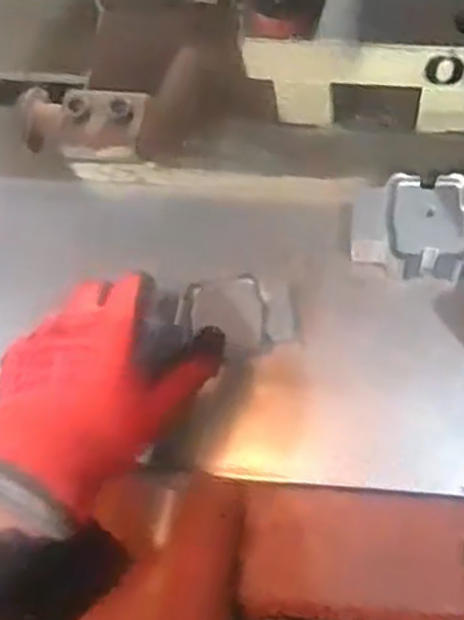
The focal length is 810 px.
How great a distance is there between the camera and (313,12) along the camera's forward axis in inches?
18.30

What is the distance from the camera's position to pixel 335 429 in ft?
1.81

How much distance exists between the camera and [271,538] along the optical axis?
1.778 ft

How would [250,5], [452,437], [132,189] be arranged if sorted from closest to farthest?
[250,5] < [452,437] < [132,189]

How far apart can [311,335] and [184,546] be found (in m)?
0.15

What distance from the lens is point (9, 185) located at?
602 mm

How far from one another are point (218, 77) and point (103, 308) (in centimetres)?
21.1

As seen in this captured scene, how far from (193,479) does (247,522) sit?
0.04 m

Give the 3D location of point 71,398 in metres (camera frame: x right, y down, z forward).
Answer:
(-0.082, 0.044, 0.441)

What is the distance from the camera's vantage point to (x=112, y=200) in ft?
2.00

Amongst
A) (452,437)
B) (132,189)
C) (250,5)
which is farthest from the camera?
(132,189)

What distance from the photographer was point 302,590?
0.54 meters

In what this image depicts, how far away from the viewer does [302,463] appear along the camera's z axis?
550mm

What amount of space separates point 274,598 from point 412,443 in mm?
128

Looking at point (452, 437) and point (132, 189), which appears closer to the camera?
point (452, 437)

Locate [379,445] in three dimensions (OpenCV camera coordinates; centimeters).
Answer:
(9.8, 8.7, 54.5)

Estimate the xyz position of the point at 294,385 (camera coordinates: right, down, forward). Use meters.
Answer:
(0.043, 0.049, 0.559)

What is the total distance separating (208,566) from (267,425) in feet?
0.30

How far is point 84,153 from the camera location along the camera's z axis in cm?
56.4

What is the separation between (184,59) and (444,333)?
0.28 metres

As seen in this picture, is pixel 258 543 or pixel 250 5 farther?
pixel 258 543

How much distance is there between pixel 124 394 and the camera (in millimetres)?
447
